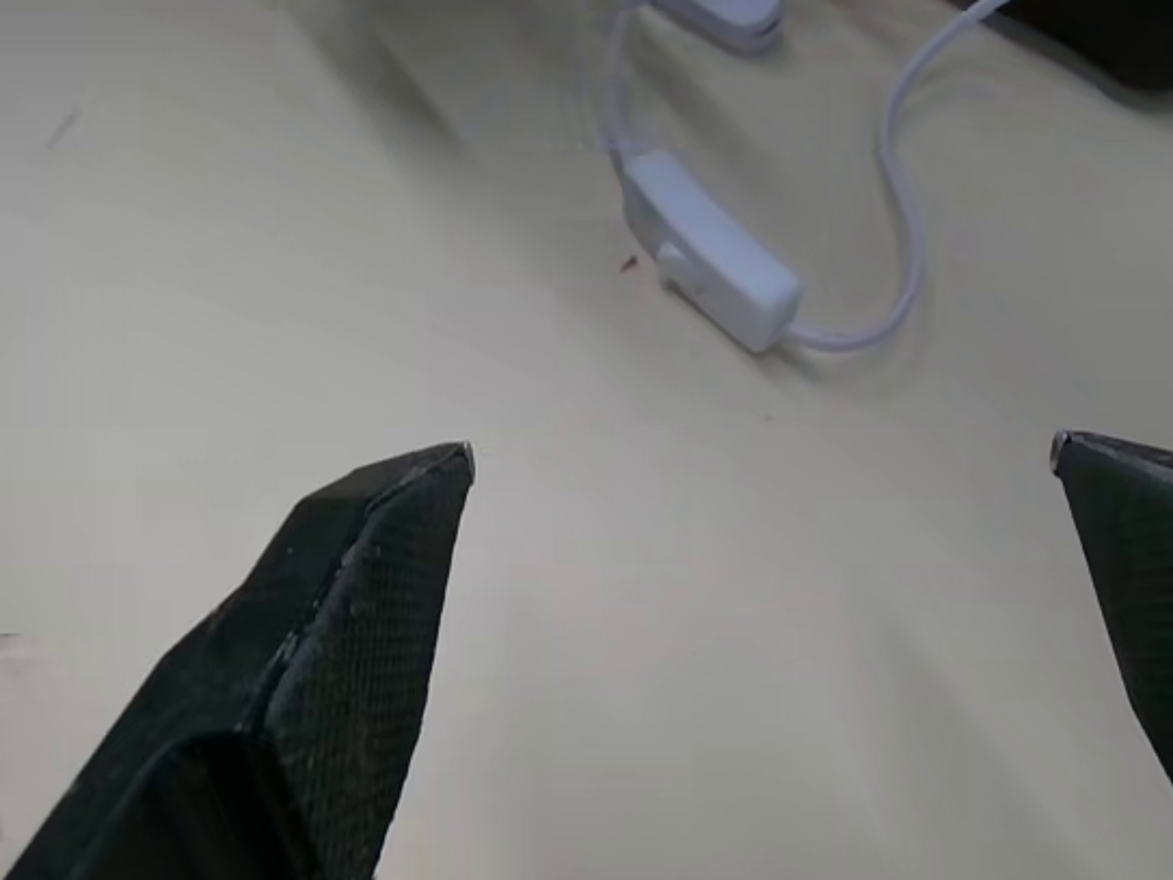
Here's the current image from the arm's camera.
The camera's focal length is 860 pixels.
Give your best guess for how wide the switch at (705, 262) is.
25 millimetres
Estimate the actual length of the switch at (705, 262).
66 millimetres
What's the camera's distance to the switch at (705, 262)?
227 millimetres
